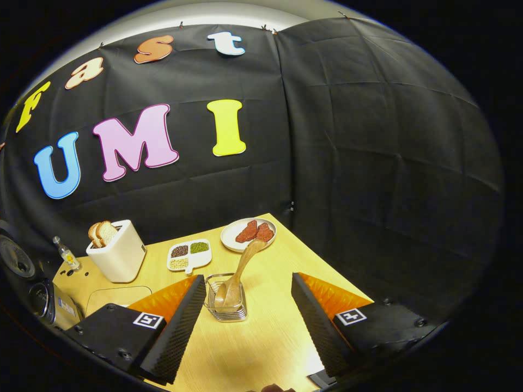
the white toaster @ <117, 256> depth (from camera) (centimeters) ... 36.9
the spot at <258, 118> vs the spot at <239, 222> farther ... spot at <258, 118>
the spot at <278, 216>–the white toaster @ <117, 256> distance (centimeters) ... 90.5
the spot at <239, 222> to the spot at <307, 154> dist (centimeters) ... 55.8
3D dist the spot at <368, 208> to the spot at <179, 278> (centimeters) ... 83.3
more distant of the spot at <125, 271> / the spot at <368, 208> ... spot at <368, 208>
